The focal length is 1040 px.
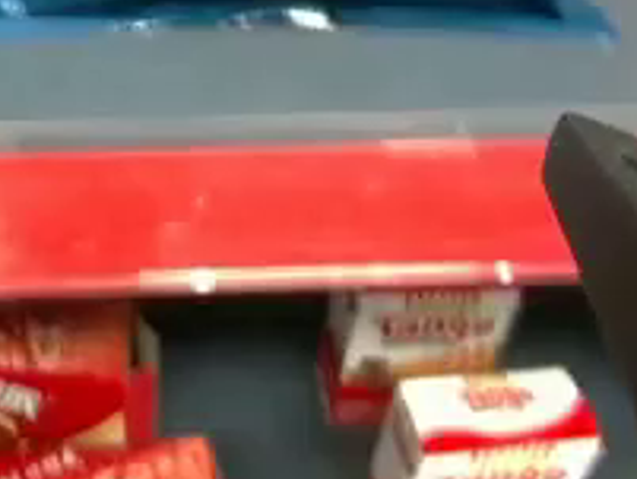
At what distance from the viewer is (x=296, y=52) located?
0.33 meters

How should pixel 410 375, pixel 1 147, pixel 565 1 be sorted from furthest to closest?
pixel 410 375
pixel 565 1
pixel 1 147

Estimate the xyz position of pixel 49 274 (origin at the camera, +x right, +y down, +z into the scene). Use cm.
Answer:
(-7.8, 1.1, 29.5)

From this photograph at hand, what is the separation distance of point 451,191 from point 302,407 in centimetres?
43.3

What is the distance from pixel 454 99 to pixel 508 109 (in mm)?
16

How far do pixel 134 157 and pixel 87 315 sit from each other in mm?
338

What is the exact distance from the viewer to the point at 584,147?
123mm

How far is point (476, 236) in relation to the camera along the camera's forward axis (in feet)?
1.06

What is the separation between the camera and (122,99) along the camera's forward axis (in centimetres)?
29.9

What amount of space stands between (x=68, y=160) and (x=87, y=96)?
0.081ft

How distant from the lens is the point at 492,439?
58.7 cm

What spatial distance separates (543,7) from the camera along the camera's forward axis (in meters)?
0.35

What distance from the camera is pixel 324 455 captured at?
0.71m

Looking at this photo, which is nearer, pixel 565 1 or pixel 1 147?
pixel 1 147

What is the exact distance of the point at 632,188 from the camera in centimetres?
11.6

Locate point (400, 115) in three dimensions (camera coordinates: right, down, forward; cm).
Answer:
(2.3, -3.6, 31.5)

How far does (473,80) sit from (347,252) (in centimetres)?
6.7

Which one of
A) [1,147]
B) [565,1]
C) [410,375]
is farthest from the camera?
[410,375]

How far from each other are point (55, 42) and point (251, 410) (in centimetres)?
44.5

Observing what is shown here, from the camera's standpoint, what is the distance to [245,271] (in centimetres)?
31.1

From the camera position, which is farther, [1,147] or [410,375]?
[410,375]

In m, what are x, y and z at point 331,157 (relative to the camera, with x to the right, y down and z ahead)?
(0.003, -0.024, 0.304)
